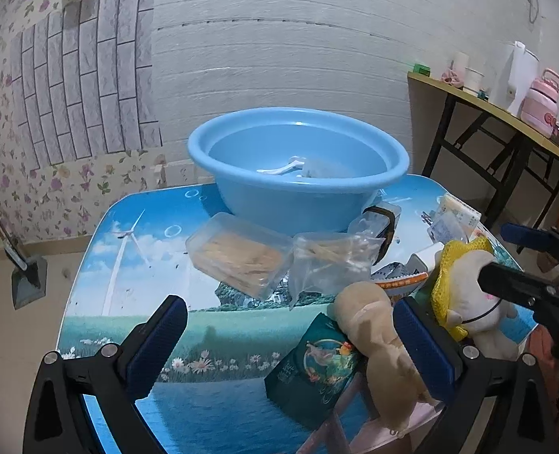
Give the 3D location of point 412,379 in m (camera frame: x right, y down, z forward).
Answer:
(0.080, 0.093, 0.112)

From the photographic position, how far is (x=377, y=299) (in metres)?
0.159

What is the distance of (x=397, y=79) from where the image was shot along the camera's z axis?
2.381ft

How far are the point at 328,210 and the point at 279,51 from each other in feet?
2.177

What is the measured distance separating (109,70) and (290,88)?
0.605m

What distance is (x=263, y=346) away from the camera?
0.176 m

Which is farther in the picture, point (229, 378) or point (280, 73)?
point (280, 73)

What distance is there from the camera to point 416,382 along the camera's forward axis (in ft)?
0.361

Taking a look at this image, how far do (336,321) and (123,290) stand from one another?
0.667 feet

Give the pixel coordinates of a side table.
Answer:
(501, 114)

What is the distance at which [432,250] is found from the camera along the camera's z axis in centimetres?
20.7

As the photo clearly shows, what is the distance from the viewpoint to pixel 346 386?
14.7 cm

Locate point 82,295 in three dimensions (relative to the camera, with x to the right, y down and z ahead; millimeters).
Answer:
(-209, 72, 191)

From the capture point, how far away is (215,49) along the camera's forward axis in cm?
57.4

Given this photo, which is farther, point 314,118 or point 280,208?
point 314,118

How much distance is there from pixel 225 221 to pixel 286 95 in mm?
637

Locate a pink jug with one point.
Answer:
(541, 98)

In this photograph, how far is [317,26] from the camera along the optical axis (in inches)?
22.54

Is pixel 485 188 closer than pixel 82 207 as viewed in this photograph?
No
